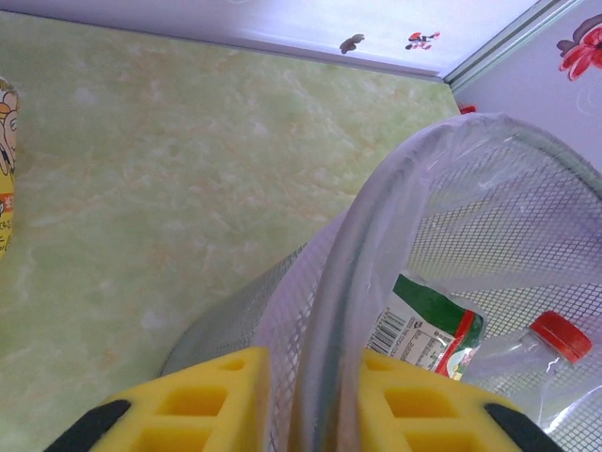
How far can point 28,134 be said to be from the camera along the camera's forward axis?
31.3 centimetres

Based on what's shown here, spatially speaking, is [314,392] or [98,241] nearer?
[314,392]

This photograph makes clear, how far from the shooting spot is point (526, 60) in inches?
26.54

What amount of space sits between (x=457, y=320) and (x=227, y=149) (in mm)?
309

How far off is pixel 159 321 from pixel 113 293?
45 mm

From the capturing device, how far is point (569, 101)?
24.83 inches

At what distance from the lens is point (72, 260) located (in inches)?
11.75

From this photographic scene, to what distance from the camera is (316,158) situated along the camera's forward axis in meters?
0.479

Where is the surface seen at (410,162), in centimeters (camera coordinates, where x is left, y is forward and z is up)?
(-3.4, 11.3, 1.9)

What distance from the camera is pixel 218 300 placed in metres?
0.350

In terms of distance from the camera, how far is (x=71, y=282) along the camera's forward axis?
0.293 metres

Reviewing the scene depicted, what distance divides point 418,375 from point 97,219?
31.7 centimetres

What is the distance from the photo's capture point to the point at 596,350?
0.217 meters

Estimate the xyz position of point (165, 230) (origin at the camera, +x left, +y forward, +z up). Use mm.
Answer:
(127, 346, -4)

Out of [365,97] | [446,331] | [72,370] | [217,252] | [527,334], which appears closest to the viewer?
[446,331]

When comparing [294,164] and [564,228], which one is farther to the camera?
[294,164]

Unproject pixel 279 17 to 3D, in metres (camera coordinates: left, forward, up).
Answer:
(0.027, 0.472, 0.268)

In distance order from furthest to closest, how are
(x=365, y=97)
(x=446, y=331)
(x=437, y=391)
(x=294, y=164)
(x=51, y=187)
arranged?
(x=365, y=97), (x=294, y=164), (x=51, y=187), (x=446, y=331), (x=437, y=391)

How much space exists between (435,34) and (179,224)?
0.537 m

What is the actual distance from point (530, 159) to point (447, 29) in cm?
54.1

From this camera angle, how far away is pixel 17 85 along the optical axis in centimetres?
32.1

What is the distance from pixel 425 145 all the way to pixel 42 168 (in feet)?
1.054
